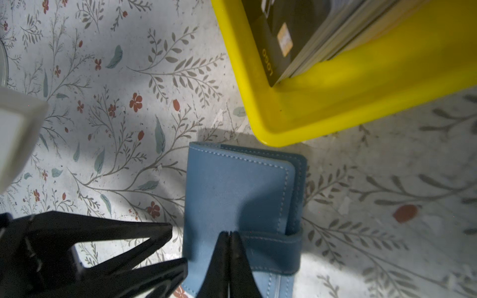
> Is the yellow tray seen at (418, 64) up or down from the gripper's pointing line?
up
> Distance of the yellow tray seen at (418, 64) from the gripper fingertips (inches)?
4.9
